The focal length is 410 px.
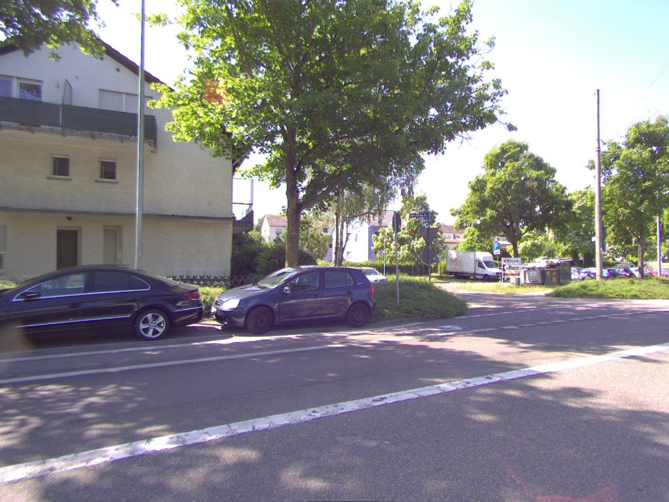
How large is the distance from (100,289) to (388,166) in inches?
353

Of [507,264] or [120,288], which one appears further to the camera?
[507,264]

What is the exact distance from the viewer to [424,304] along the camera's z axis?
12.1m

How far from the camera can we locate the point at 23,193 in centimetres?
1599

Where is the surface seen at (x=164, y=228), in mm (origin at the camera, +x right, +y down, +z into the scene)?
(-7167, -902, 17686)

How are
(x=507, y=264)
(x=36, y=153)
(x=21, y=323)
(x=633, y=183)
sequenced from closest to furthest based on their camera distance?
(x=21, y=323), (x=36, y=153), (x=633, y=183), (x=507, y=264)

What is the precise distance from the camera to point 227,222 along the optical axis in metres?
18.6

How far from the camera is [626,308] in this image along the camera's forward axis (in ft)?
41.9

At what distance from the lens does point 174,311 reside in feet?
28.4

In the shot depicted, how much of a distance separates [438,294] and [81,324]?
9887mm

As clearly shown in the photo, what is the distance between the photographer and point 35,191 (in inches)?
635

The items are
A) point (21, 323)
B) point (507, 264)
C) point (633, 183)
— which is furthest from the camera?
point (507, 264)

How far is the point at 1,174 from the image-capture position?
51.8ft

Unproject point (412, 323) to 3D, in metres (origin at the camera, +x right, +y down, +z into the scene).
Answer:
(1.99, 1.77, 10.37)

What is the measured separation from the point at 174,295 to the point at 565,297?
53.5 ft

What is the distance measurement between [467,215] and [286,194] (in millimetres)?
17321

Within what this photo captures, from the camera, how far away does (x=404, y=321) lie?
35.9 ft

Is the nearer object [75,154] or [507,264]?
[75,154]

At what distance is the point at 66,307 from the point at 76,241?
1032 centimetres

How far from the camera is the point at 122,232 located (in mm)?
17119

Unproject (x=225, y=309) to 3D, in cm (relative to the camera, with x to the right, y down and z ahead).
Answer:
(-241, 125, 922)

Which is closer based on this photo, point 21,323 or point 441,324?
point 21,323

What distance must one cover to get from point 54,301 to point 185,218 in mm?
10298
